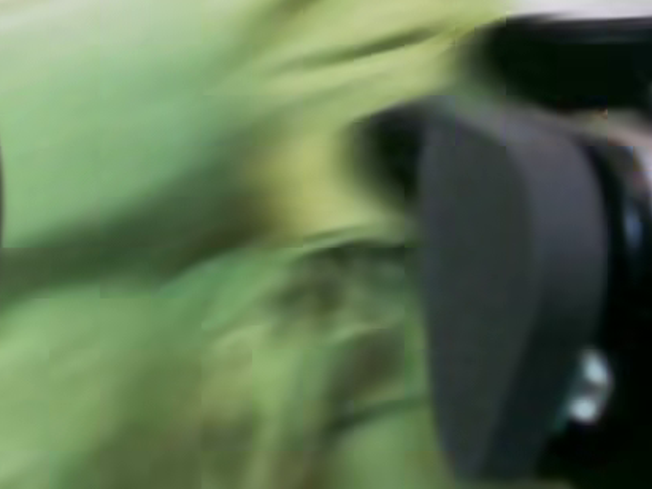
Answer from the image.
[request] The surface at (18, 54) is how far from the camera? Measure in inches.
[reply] Close to 8 inches.
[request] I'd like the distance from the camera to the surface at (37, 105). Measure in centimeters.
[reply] 20 centimeters, roughly.
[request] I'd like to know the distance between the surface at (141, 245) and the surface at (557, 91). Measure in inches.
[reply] It comes to 5 inches.
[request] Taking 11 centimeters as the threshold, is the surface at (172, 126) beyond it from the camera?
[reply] Yes
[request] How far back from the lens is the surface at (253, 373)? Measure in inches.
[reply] Close to 8 inches.
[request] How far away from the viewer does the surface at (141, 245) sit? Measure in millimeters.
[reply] Close to 205 millimeters.
